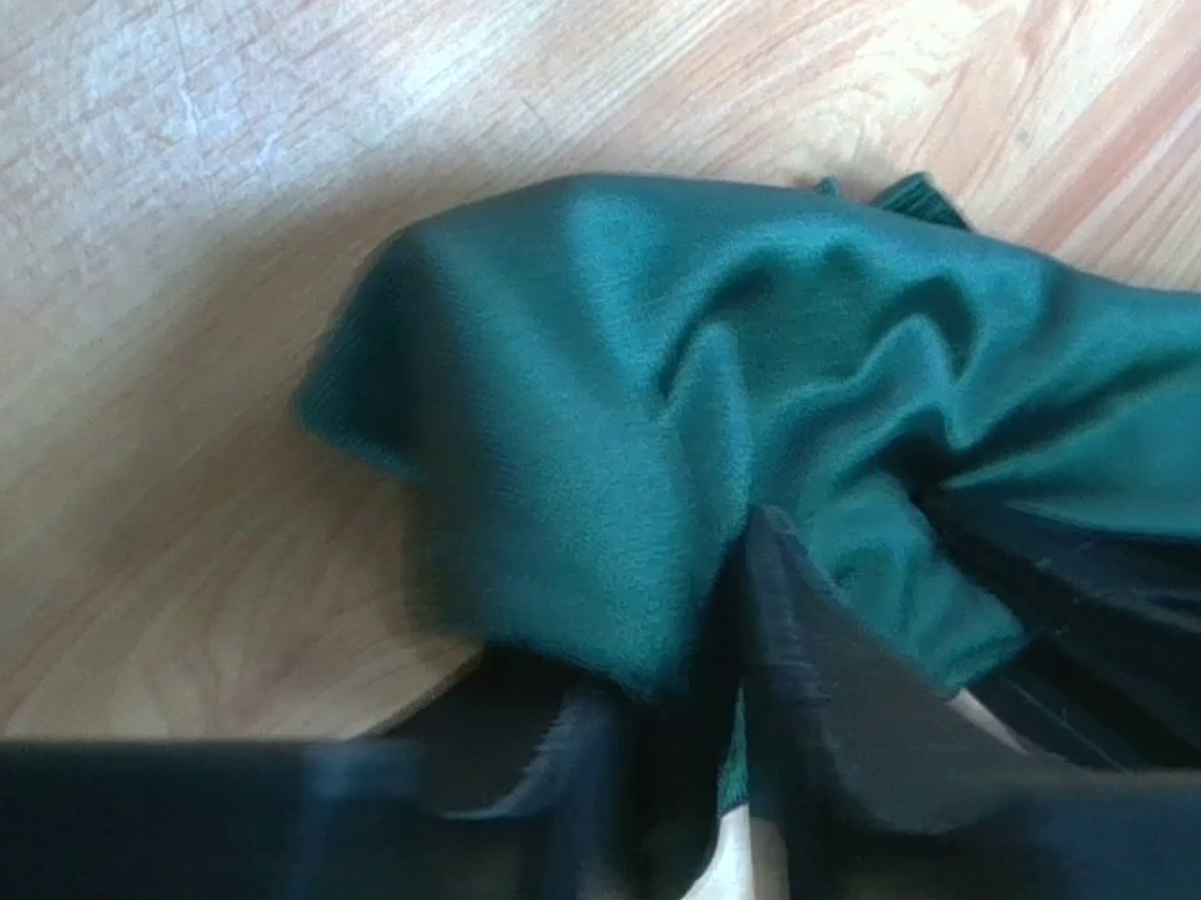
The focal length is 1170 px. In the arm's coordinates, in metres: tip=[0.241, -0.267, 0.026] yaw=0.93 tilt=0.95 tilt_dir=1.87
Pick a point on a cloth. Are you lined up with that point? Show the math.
Cloth: at (643, 353)
Where the gripper would land if lowered straight down: (606, 504)
Offset right in the image ≈ -0.011 m, after correcting for the viewing angle (in raw pixels, the point is right of the landing spot)
Offset up in the image ≈ 0.025 m
Image right, in the arm's axes = (cos(yaw), sin(yaw)) = (cos(0.93), sin(0.93)) = (0.598, 0.802)
Image up, in the arm's axes = (-sin(yaw), cos(yaw)) = (-0.802, 0.598)
Move = offset right · image right + offset up · image up = -0.011 · (0.598, 0.802) + 0.025 · (-0.802, 0.598) = (-0.027, 0.006) m
New position = tip + move = (0.241, -0.267) + (-0.027, 0.006) = (0.214, -0.261) m
Distance to move = √((-0.027)² + 0.006²) = 0.028 m
Lined up (within 0.02 m)? 0.028 ≥ 0.02, so no
